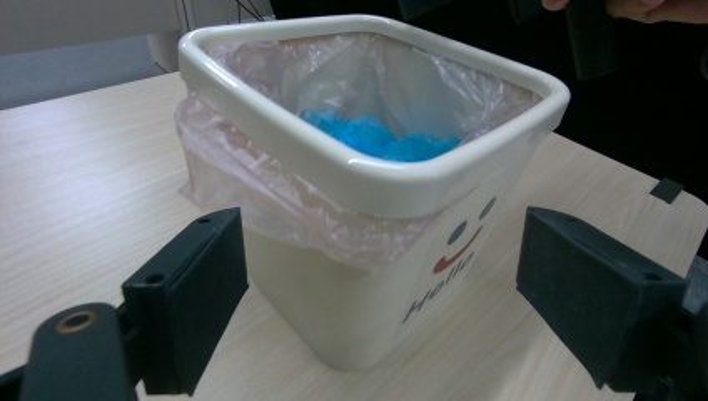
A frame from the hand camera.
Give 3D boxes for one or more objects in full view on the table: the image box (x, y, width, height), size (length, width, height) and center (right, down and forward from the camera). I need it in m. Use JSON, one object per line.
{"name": "white plastic trash bin", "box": [175, 15, 394, 356], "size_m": [0.184, 0.154, 0.161], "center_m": [-0.002, -0.005, 0.227]}

